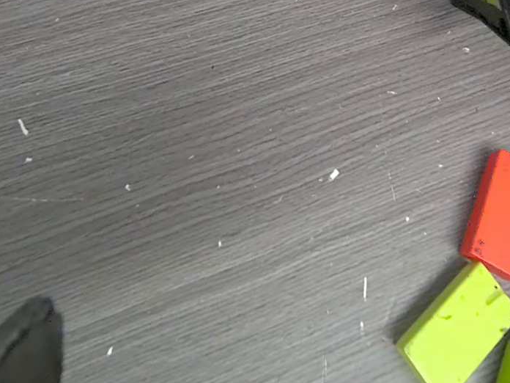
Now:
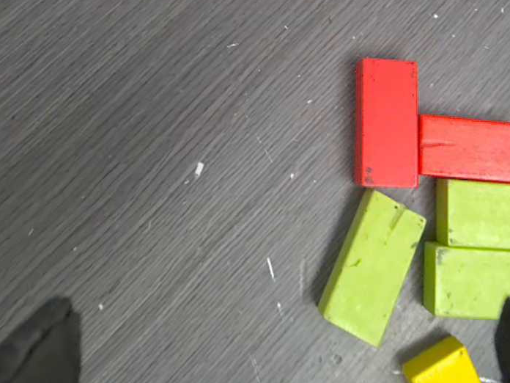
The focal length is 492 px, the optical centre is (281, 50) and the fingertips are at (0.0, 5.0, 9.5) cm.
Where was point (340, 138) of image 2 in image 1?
[457, 209]
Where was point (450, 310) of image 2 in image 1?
out of view
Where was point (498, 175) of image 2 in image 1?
out of view
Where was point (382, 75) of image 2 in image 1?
out of view
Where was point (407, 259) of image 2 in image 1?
[492, 341]
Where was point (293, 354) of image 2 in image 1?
[360, 376]
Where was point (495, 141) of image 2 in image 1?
out of view
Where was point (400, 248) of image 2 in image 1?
[490, 325]
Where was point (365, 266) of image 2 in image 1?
[454, 324]
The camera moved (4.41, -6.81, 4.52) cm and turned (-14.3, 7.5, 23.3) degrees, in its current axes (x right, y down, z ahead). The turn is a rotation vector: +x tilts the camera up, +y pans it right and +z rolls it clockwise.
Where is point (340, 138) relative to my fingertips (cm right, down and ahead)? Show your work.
In image 1: (457, 209)
Lens distortion: small
With the camera's turn undone = (457, 209) rotated by (14.3, -7.5, -23.3) degrees = (405, 17)
Disparity in y = 17 - 138 = -121 px
Pixels from centre = 17 - 50 = -33 px
Depth = (focal length * move down - pixels from centre * move ahead) / disparity = (492 * (-6.81) - (-33) * 4.52) / (-121) = (-3350.52 - (-149.16)) / (-121) = -3201.36 / (-121) = 26.5 cm
Right of the camera: about 3.1 cm
Down from the camera: about 4.4 cm
From the fingertips = (right, down, depth) - fingertips = (3.1, 4.4, 26.5) - (0.0, 5.0, 9.5) = (3.1, -0.6, 17.0) cm
Would the fingertips close on that exact spot? no
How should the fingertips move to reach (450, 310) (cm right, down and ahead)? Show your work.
In image 1: out of view, so can't triangulate
Depth: about 23.0 cm
Right of the camera: about 7.9 cm
Down from the camera: about 11.4 cm
From the fingertips = (right, down, depth) - fingertips = (7.9, 11.4, 23.0) - (0.0, 5.0, 9.5) = (7.9, 6.4, 13.5) cm
Would the fingertips close on that exact spot? no
